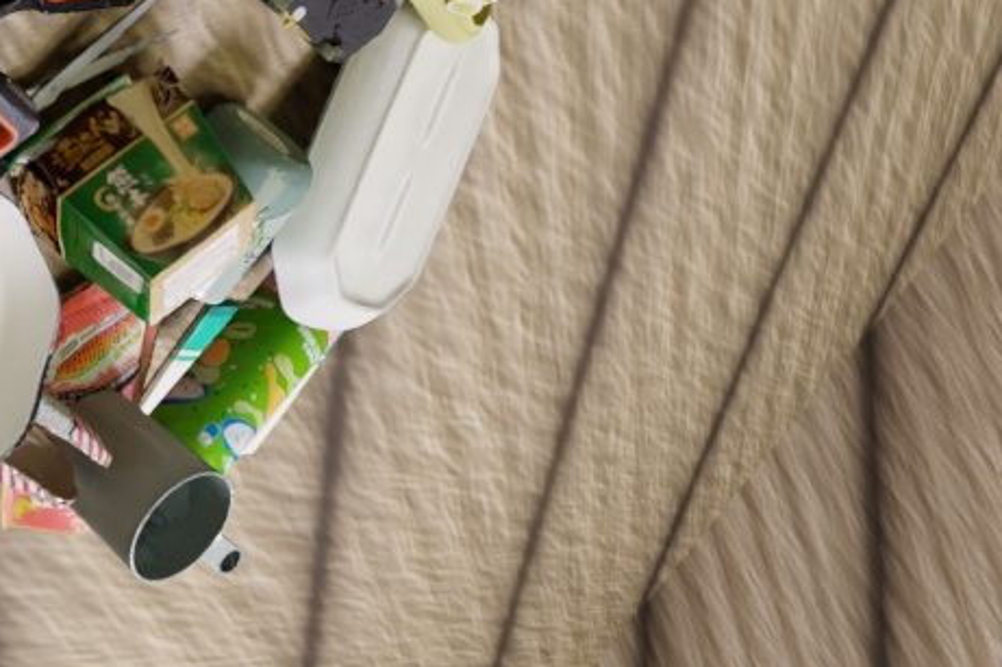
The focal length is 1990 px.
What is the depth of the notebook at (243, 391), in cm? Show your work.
Edges: (298, 323), (192, 451)
Real size ≈ 12.8 cm
Apparent size = √((298 - 192)² + (451 - 323)²) = 166 px
Distance = focal length × real size / apparent size = 1990 × 12.8 / 166 = 153.4 cm
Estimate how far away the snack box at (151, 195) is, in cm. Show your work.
Edges: (80, 103), (199, 296)
Real size ≈ 13.1 cm
Apparent size = √((199 - 80)² + (296 - 103)²) = 227 px
Distance = focal length × real size / apparent size = 1990 × 13.1 / 227 = 114.8 cm
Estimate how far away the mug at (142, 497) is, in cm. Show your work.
Edges: (61, 402), (223, 572)
Real size ≈ 15.3 cm
Apparent size = √((223 - 61)² + (572 - 402)²) = 235 px
Distance = focal length × real size / apparent size = 1990 × 15.3 / 235 = 129.6 cm
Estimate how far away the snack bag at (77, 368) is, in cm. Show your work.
Edges: (114, 298), (35, 530)
Real size ≈ 16.4 cm
Apparent size = √((114 - 35)² + (530 - 298)²) = 245 px
Distance = focal length × real size / apparent size = 1990 × 16.4 / 245 = 133.2 cm
